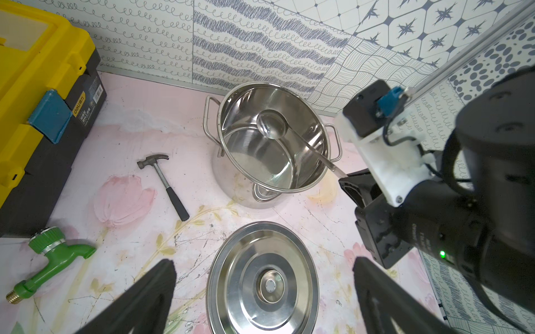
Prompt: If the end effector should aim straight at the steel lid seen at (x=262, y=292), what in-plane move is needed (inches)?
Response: 0.1 to the left; 12.9 down

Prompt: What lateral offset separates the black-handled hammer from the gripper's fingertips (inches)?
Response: 10.4 to the left

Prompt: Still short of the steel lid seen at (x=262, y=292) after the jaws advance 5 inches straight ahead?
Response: Yes

